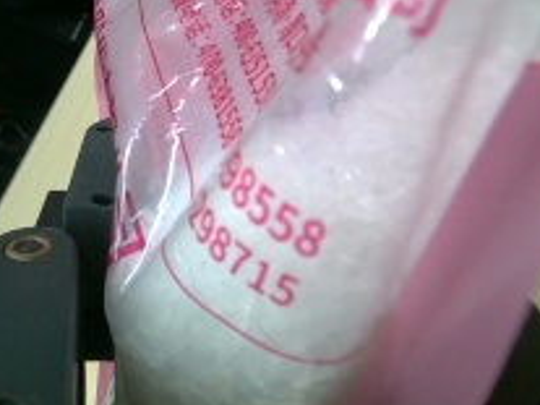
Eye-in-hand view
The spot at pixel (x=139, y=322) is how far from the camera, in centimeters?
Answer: 7.1 cm.
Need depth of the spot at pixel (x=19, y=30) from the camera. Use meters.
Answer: 1.513 m.
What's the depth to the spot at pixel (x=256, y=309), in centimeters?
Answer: 6.2 cm.
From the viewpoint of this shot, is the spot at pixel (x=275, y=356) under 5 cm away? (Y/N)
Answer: N.
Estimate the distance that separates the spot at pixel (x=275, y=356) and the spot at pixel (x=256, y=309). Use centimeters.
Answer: 0.5 cm.
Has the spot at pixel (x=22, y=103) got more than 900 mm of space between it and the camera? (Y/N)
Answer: Y.
